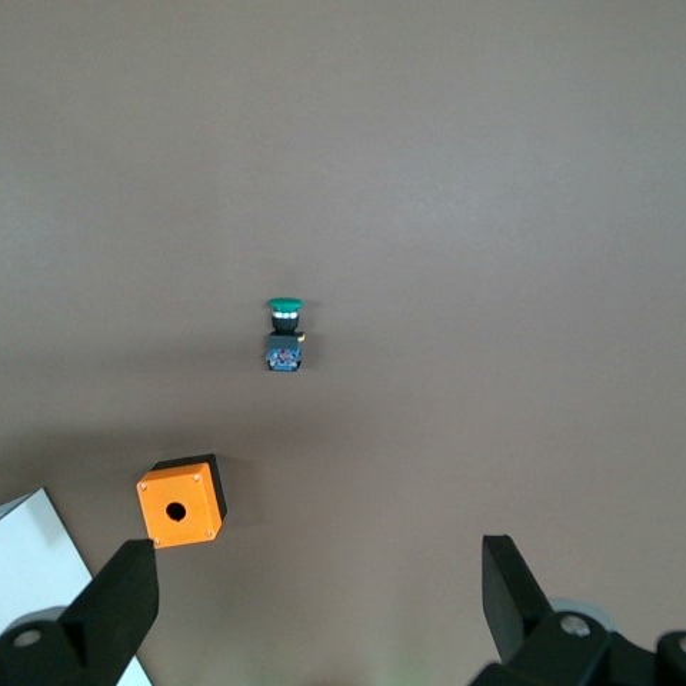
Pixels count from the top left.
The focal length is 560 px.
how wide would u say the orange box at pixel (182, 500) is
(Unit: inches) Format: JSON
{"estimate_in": 3.3}
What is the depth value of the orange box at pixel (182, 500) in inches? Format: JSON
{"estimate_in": 23.5}
